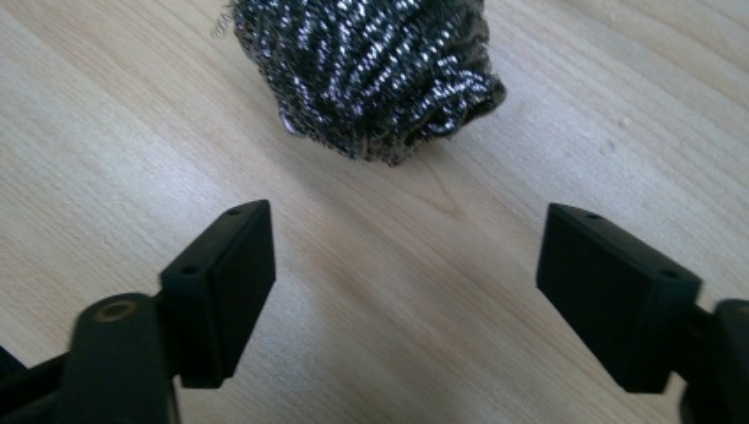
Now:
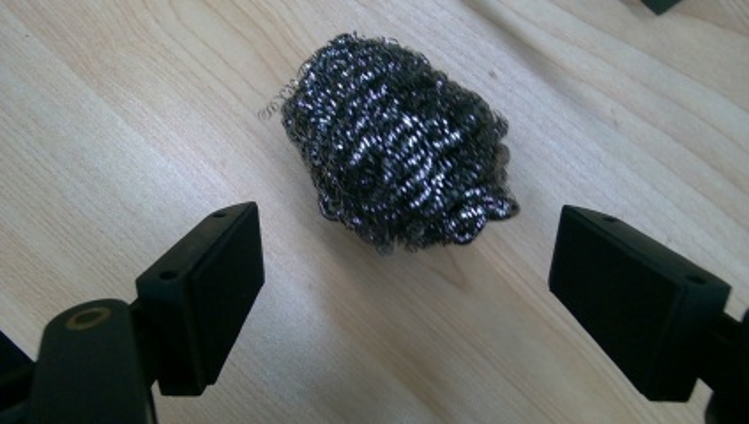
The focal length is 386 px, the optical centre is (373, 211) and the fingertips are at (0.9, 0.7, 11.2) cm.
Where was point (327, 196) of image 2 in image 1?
[285, 97]
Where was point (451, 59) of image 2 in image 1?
out of view
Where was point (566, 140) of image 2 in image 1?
[554, 42]
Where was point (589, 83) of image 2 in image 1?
out of view
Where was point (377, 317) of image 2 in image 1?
[367, 259]
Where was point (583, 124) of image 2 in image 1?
[571, 22]
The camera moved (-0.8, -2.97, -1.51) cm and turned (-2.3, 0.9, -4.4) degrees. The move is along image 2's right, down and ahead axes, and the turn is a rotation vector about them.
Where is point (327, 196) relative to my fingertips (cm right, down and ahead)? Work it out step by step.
Match in image 1: (285, 97)
Lens distortion: small
With the camera's turn undone = (285, 97) rotated by (2.3, -0.9, 4.4) degrees = (287, 73)
Shift in y = 73 − 196 = -123 px
Pixels from centre = 73 − 211 = -138 px
Depth = (focal length × move down − pixels from centre × move ahead) / shift = (386 × (-2.97) − (-138) × (-1.51)) / (-123) = (-1146.42 − 208.38) / (-123) = -1354.8 / (-123) = 11.0 cm
Right of the camera = (x − centre x) × depth / focal length = (327 − 373) × 11.0 / 386 = -1.3 cm
Down from the camera = (y − centre y) × depth / focal length = (196 − 211) × 11.0 / 386 = -0.4 cm
From the fingertips = (right, down, depth) − fingertips = (-1.3, -0.4, 11.0) − (0.9, 0.7, 11.2) = (-2.2, -1.1, -0.2) cm
Would the fingertips close on that exact spot? maybe
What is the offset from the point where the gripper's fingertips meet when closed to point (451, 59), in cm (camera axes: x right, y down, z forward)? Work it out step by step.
Match in image 1: out of view, so can't triangulate
Depth ≈ 13.9 cm
Right of the camera = (x − centre x) × depth / focal length = (451 − 373) × 13.9 / 386 = 2.8 cm
Down from the camera = (y − centre y) × depth / focal length = (59 − 211) × 13.9 / 386 = -5.5 cm
From the fingertips = (right, down, depth) − fingertips = (2.8, -5.5, 13.9) − (0.9, 0.7, 11.2) = (1.9, -6.2, 2.7) cm
Would the fingertips close on that exact spot? no
